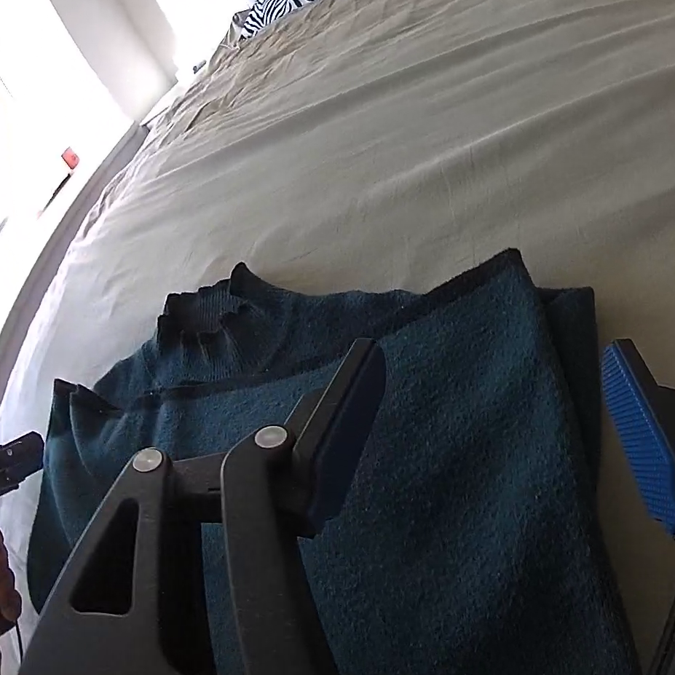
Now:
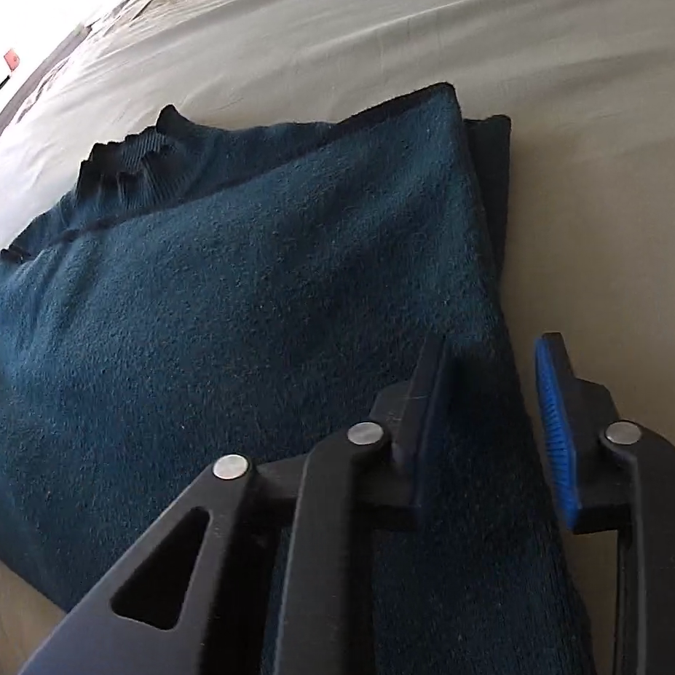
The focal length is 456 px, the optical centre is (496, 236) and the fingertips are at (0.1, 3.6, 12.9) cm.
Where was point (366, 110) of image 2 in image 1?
[436, 288]
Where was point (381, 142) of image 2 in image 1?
[456, 325]
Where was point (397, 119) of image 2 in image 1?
[469, 298]
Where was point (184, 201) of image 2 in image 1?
[268, 377]
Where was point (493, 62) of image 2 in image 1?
[567, 203]
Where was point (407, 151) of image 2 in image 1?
[485, 337]
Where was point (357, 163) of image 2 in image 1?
[437, 351]
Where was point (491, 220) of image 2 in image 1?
[582, 418]
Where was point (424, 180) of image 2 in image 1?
[509, 374]
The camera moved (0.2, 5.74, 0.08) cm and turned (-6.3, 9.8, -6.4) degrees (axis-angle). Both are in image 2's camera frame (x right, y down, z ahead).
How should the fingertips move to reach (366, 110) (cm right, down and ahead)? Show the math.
Match in image 1: (436, 288)
Lens distortion: small
With the camera's turn undone = (436, 288) rotated by (6.3, -9.8, 6.4) degrees = (352, 227)
Shift in y = 227 - 110 = 117 px
Pixels from centre = 227 - 236 = -9 px
Depth = (focal length * move down - pixels from centre * move ahead) / shift = (456 * 5.74 - (-9) * 0.08) / 117 = (2617.44 - (-0.72)) / 117 = 2618.16 / 117 = 22.4 cm
Right of the camera: about -6.8 cm
Down from the camera: about -6.6 cm
Offset = (right, down, depth) - fingertips = (-6.8, -6.6, 22.4) - (0.1, 3.6, 12.9) = (-6.9, -10.2, 9.5) cm
Between the fingers? no
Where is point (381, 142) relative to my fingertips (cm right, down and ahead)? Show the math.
Match in image 1: (456, 325)
Lens distortion: small
With the camera's turn undone = (456, 325) rotated by (6.3, -9.8, 6.4) degrees = (370, 266)
Shift in y = 266 - 142 = 124 px
Pixels from centre = 266 - 236 = 30 px
Depth = (focal length * move down - pixels from centre * move ahead) / shift = (456 * 5.74 - 30 * 0.08) / 124 = (2617.44 - 2.4) / 124 = 2615.04 / 124 = 21.1 cm
Right of the camera: about -5.6 cm
Down from the camera: about -4.5 cm
Offset = (right, down, depth) - fingertips = (-5.6, -4.5, 21.1) - (0.1, 3.6, 12.9) = (-5.7, -8.1, 8.2) cm
Between the fingers? no
